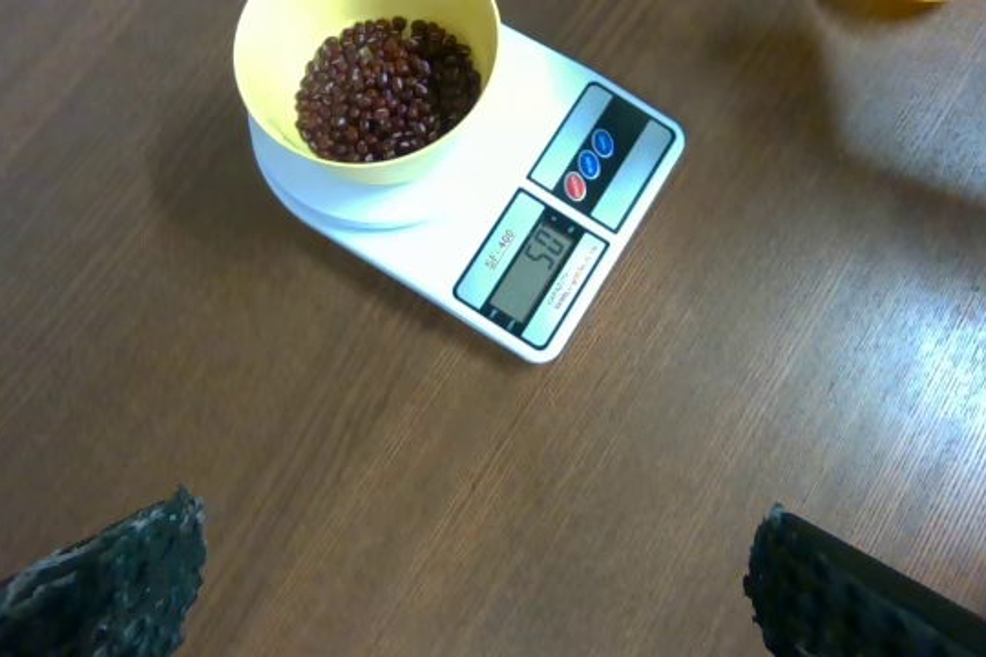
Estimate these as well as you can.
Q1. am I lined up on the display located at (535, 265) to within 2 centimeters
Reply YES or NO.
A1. NO

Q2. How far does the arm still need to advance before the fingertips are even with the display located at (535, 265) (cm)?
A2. 21.8

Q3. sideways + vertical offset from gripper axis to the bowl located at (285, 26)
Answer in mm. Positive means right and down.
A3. -97, -79

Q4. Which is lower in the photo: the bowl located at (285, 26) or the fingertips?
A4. the fingertips

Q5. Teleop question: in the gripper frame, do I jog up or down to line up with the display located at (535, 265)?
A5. down

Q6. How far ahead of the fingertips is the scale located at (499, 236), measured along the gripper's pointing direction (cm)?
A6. 22.4

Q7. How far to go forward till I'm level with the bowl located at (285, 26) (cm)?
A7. 24.8

